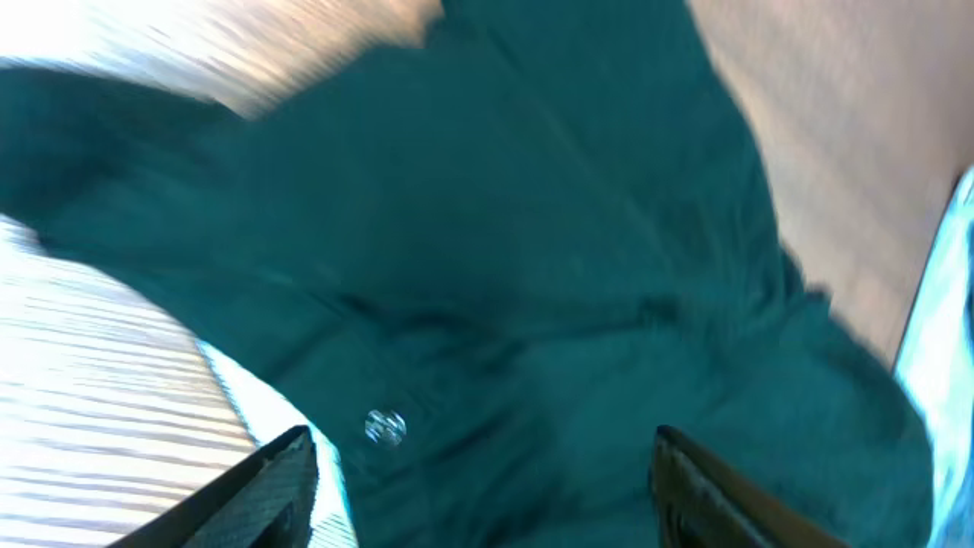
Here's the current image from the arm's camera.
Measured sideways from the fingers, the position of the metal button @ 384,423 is 5 centimetres to the left.
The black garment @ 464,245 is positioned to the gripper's left.
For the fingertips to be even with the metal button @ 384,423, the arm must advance 10 centimetres.
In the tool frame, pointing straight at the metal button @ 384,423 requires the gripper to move down.
